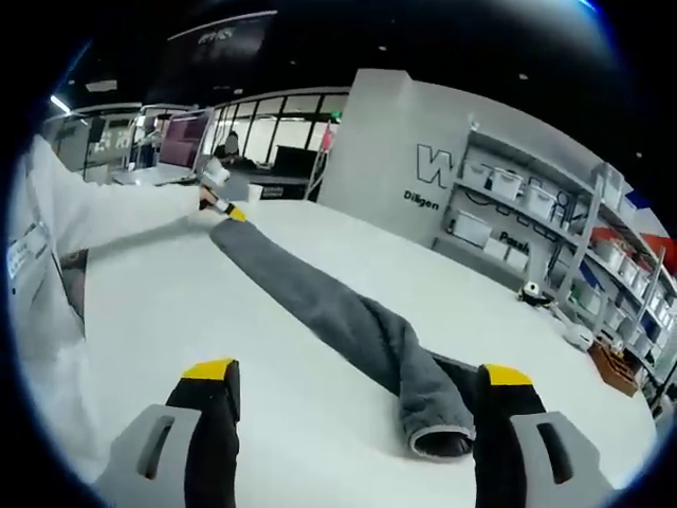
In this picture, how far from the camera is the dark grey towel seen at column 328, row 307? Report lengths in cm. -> 36.7
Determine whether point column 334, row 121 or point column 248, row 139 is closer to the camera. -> point column 334, row 121
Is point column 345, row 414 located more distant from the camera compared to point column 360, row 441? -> Yes
